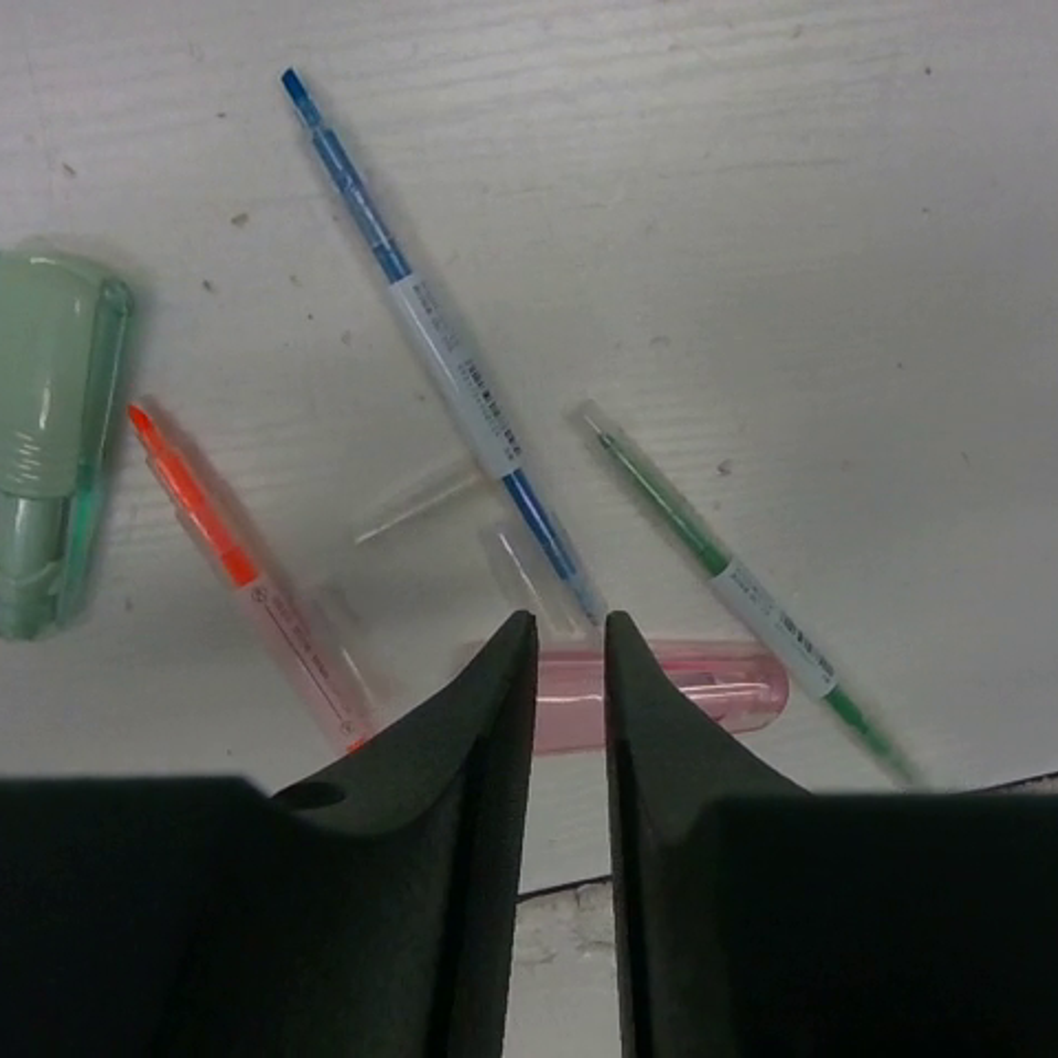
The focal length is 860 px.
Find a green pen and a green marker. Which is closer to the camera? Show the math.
Green pen: at (737, 585), depth ≈ 21.7 cm
Green marker: at (42, 441), depth ≈ 17.6 cm
Compare the depths: 17.6 < 21.7
Closer to the camera: green marker
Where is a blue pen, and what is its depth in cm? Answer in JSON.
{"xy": [428, 331], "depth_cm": 18.9}
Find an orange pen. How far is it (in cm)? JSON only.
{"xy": [241, 563], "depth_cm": 19.7}
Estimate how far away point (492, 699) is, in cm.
10.8
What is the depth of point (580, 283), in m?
0.195
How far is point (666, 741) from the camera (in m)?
0.092
